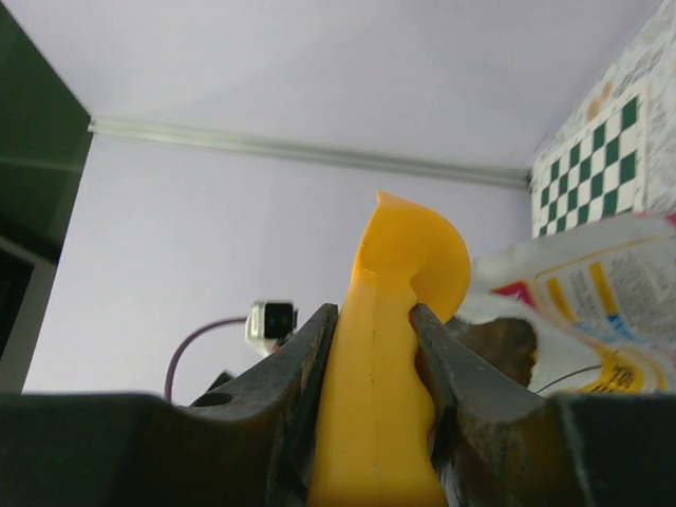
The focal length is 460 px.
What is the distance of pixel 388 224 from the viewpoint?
0.175 meters

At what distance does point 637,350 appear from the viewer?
28.0 centimetres

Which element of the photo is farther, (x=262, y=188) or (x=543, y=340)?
(x=262, y=188)

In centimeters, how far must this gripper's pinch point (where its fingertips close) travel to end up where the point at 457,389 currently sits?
7.1

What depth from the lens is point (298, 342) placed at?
0.109m

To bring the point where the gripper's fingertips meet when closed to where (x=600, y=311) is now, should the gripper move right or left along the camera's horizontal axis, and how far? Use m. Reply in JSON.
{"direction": "right", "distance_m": 0.186}

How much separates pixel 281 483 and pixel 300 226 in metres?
0.911

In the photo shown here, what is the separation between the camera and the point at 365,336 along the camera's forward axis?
4.43 inches

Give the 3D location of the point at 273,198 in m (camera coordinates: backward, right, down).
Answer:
(-0.989, -0.136, -0.118)

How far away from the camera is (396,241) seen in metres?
0.170

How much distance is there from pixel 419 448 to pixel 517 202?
38.92 inches

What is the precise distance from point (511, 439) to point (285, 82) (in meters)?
0.839

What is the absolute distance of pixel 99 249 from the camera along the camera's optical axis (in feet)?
3.155

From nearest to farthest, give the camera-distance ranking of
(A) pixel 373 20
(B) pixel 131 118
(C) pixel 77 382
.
1. (A) pixel 373 20
2. (C) pixel 77 382
3. (B) pixel 131 118

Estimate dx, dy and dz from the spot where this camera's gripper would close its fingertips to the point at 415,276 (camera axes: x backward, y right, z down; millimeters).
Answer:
(-15, 16, -12)

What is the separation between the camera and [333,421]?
0.083 m

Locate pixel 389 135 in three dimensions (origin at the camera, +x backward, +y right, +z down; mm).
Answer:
(-919, 105, -237)

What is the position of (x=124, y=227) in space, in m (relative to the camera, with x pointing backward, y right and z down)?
(-0.975, -0.436, -0.053)

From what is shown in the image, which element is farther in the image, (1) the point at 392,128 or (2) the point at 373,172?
(2) the point at 373,172

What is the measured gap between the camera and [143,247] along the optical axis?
961mm

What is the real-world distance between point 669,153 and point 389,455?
562 millimetres

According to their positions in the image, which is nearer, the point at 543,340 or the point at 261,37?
the point at 543,340

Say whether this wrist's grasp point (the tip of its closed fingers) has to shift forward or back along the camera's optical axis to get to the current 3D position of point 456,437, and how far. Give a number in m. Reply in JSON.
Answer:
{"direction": "back", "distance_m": 0.089}

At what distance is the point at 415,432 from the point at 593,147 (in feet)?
2.327

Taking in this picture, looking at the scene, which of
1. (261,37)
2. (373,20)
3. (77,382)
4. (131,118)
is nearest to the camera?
(373,20)

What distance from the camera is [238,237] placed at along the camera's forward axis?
0.964 metres

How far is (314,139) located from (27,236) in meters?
2.247
